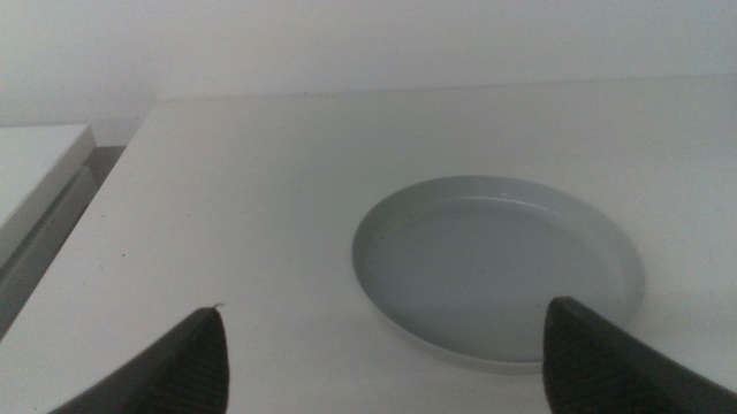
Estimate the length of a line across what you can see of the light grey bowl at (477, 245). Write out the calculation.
Actual span ≈ 18.2 cm
Opposite edges: (359, 225), (634, 317)
Apparent span = √((634 − 359)² + (317 − 225)²) = 290 px
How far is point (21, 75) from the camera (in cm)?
57.4
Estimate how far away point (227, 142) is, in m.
0.52
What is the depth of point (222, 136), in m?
0.54
